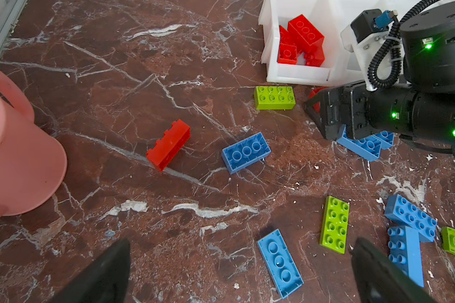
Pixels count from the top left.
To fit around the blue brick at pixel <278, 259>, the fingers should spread 3.2 cm.
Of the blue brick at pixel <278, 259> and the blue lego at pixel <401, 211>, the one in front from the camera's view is the blue brick.
